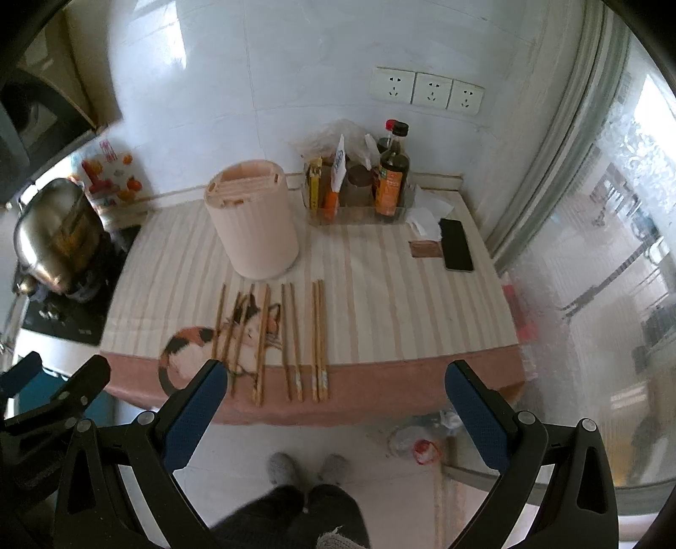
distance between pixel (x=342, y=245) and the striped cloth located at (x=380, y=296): 142 millimeters
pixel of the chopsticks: (x=263, y=338)
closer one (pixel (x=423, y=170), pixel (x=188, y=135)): pixel (x=188, y=135)
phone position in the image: (x=457, y=244)
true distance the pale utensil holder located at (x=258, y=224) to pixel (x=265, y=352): 221 millimeters
